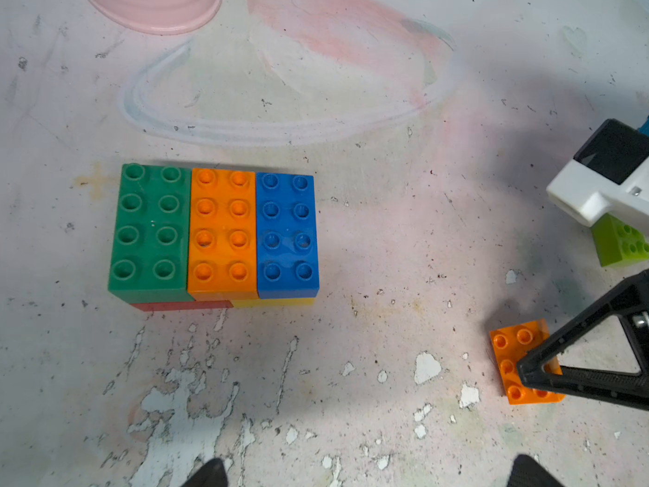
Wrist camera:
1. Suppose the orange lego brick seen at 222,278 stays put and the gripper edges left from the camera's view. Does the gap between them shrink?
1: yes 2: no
1
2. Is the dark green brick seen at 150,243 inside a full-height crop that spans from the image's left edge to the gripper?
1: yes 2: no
1
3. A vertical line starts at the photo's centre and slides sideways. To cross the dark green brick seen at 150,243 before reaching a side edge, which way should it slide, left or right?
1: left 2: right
1
